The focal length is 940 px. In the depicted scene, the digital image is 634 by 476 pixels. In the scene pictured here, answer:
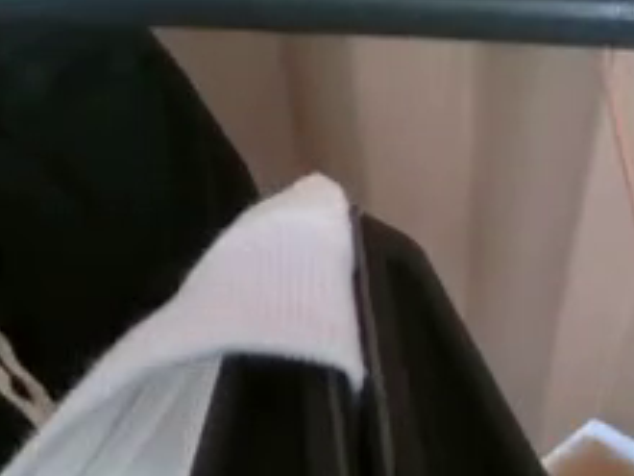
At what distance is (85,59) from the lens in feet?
1.705

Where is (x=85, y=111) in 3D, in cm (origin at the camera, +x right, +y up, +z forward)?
(-13.2, 7.1, 52.9)

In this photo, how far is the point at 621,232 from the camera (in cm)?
95.4

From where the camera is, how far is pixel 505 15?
0.917 feet

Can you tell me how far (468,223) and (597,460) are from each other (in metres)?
0.604

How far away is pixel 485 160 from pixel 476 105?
0.071 meters

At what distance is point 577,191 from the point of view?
0.902 metres

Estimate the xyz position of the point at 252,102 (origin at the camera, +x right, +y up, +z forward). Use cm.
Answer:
(-6.2, 12.7, 89.5)

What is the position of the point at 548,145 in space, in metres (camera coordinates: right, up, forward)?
(0.207, 0.081, 0.860)

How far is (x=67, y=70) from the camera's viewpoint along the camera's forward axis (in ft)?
1.691

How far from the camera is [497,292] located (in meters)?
1.065

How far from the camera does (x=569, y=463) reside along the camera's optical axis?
4.581 feet

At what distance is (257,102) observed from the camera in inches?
35.14

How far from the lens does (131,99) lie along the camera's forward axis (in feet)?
1.786
